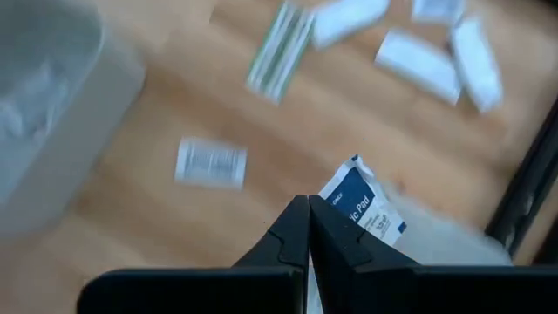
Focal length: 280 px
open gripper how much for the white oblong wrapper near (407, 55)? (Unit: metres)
Approximately 0.041 m.
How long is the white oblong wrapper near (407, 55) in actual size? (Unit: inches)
3.4 in, roughly.
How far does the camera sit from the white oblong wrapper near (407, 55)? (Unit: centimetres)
Roughly 27.1 cm.
